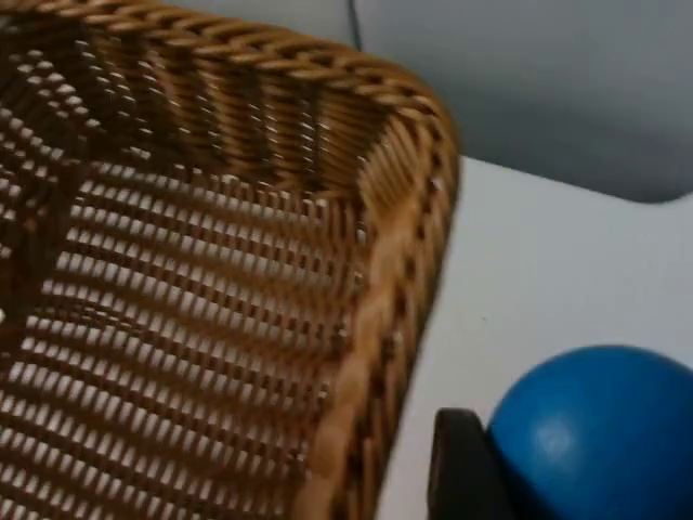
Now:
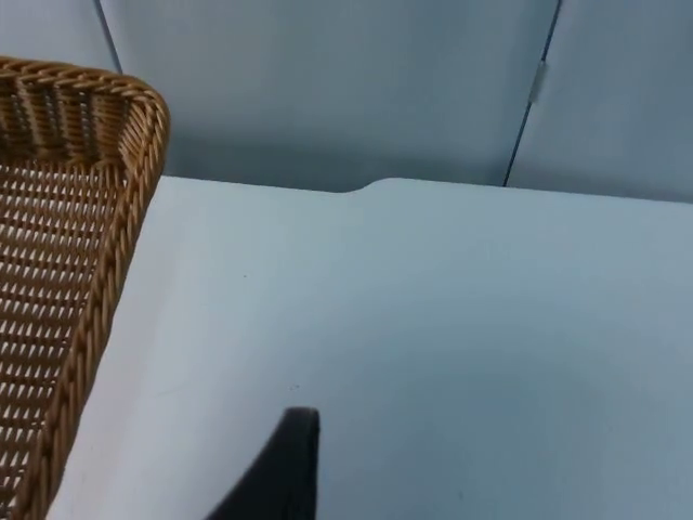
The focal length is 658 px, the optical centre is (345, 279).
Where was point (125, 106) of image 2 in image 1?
[379, 120]
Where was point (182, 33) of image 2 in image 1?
out of view
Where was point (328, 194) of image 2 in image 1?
[617, 201]
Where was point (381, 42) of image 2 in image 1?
out of view
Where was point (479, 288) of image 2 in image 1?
out of view
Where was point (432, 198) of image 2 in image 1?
out of view
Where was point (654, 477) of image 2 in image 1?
out of view
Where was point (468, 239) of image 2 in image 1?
out of view
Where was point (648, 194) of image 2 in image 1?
out of view
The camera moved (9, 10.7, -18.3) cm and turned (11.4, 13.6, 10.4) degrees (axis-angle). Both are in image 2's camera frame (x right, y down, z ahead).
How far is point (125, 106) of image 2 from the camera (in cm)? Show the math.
In image 1: (379, 120)
Lens distortion: small
Without the rotation = (379, 120) rotated by (-11.4, -13.6, -10.4) degrees = (205, 263)
Disparity in y = 263 - 106 = 157 px
Pixels from centre = 263 - 279 = -16 px
Depth = (focal length * move down - pixels from centre * move ahead) / disparity = (658 * 10.7 - (-16) * (-18.3)) / 157 = (7040.6 - 292.8) / 157 = 6747.8 / 157 = 43.0 cm
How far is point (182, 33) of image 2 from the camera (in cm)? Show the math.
In image 1: out of view, so can't triangulate
Estimated depth ~ 61.7 cm
